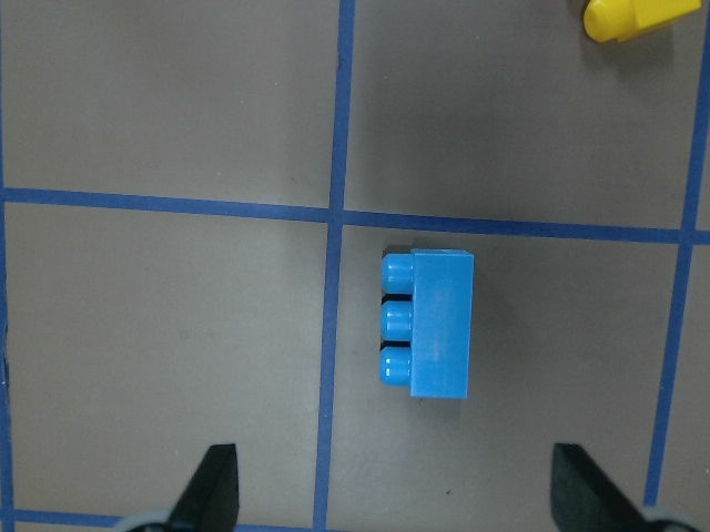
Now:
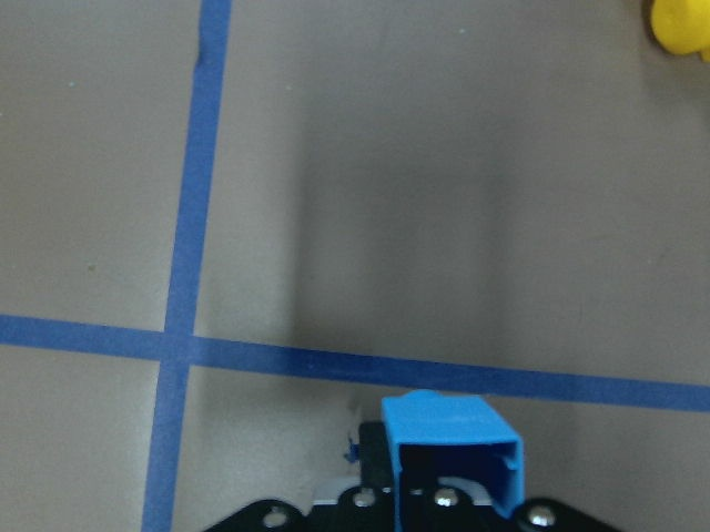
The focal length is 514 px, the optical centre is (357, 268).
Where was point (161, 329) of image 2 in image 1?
[327, 207]
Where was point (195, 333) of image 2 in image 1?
[344, 208]
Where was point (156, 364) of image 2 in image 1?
[326, 224]
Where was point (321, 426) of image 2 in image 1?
[408, 253]
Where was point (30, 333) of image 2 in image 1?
[265, 211]
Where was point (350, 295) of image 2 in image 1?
[421, 186]
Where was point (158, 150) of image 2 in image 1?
[320, 115]
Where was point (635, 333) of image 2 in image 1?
[575, 199]
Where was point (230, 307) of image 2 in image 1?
[360, 194]
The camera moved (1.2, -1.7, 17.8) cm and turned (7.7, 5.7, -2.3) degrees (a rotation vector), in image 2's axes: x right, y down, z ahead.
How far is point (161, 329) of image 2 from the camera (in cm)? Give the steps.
In image 1: (327, 207)
Lens distortion: small
Without the rotation = (327, 207) rotated by (-7.7, -5.7, 2.3) degrees = (277, 274)
Disparity in x = 277 - 161 = 116 px
Pixels from centre = 277 - 357 = -80 px
Depth = (focal length × move right - pixels from centre × move ahead) / disparity = (514 × 1.2 - (-80) × 17.8) / 116 = (616.8 - (-1424)) / 116 = 2040.8 / 116 = 17.6 cm
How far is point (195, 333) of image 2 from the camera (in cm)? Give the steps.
In image 1: (344, 208)
Lens distortion: small
Without the rotation = (344, 208) rotated by (-7.7, -5.7, 2.3) degrees = (294, 276)
Disparity in x = 294 - 195 = 99 px
Pixels from centre = 294 - 357 = -63 px
Depth = (focal length × move right - pixels from centre × move ahead) / disparity = (514 × 1.2 - (-63) × 17.8) / 99 = (616.8 - (-1121.4)) / 99 = 1738.2 / 99 = 17.6 cm
